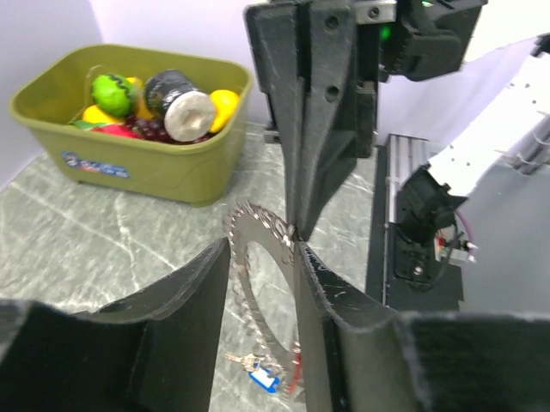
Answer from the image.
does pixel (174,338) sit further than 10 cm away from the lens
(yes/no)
no

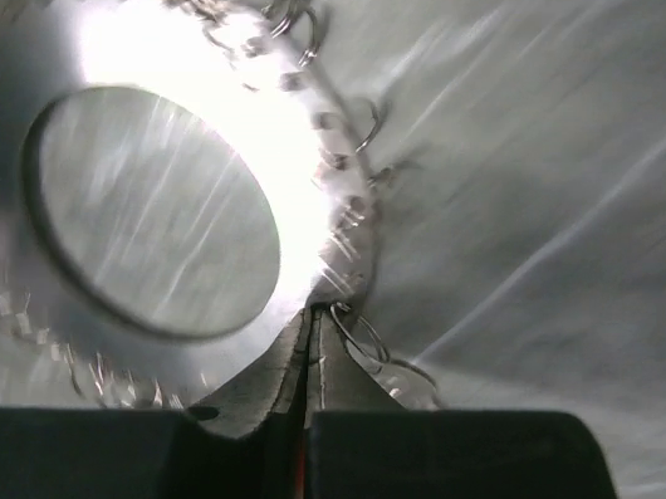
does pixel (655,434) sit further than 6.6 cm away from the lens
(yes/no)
yes

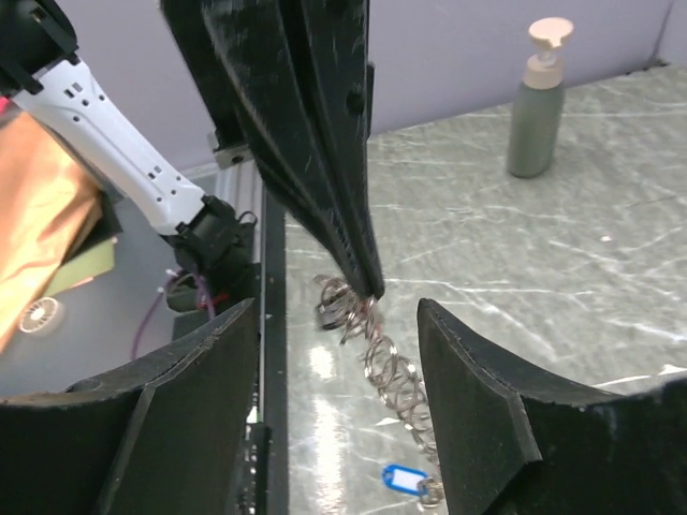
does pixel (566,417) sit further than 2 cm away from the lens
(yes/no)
yes

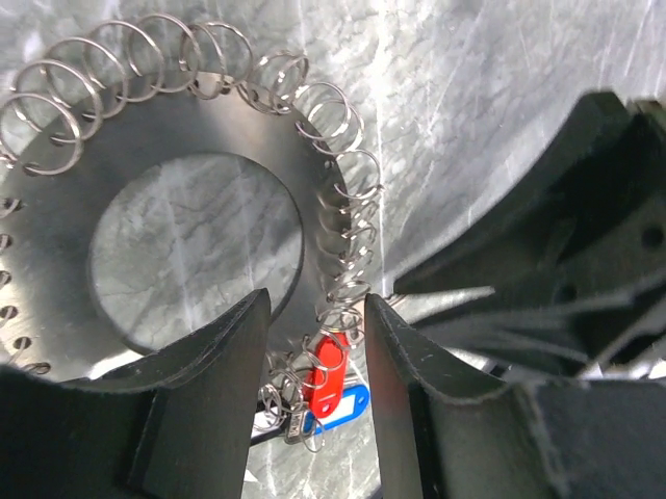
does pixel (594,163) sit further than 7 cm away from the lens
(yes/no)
yes

